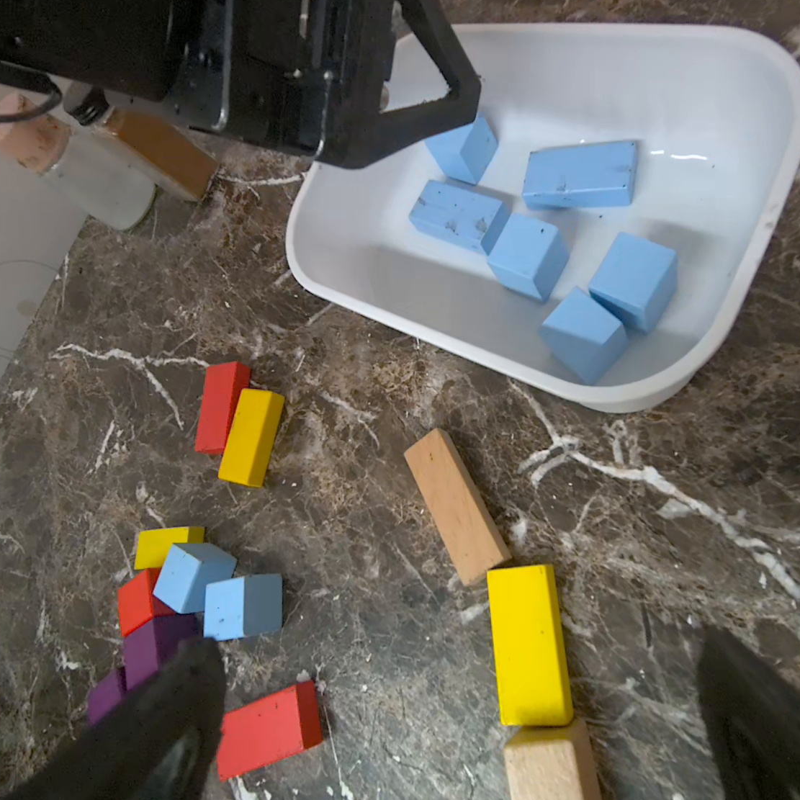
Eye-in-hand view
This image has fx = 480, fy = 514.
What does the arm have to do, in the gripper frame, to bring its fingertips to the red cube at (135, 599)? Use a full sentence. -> In the end effector's own frame, reaching the red cube at (135, 599) takes a move of 8.1 inches to the left, 6.4 inches down and 6.0 inches forward.
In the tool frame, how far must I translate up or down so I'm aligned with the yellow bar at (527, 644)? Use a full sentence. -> In the gripper's own frame, the vertical correction needed to align with the yellow bar at (527, 644) is 4.2 inches down.
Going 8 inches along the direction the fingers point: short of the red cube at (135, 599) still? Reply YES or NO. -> NO
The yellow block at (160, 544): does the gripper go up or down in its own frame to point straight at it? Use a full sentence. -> In the gripper frame, the vertical direction toward the yellow block at (160, 544) is down.
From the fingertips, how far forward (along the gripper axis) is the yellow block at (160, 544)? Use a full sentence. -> The along-axis distance from the fingertips to the yellow block at (160, 544) works out to 7.4 inches.
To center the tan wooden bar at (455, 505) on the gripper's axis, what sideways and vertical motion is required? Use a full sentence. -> The in-plane displacement from the gripper axis to the tan wooden bar at (455, 505) amounts to 0.1 inches to the left and 3.0 inches down.
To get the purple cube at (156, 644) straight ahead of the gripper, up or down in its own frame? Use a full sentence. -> For pointing at the purple cube at (156, 644), the required vertical shift in the end effector's frame is down.
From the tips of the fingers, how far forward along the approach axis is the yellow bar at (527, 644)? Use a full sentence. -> The remaining forward travel before the fingers are even with the yellow bar at (527, 644) is 3.3 inches.
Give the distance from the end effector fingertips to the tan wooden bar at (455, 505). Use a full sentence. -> The tan wooden bar at (455, 505) sits 6.1 inches from the gripper's fingertips.
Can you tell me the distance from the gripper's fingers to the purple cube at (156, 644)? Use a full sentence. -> The distance separating the purple cube at (156, 644) from the fingertips is 11.1 inches.
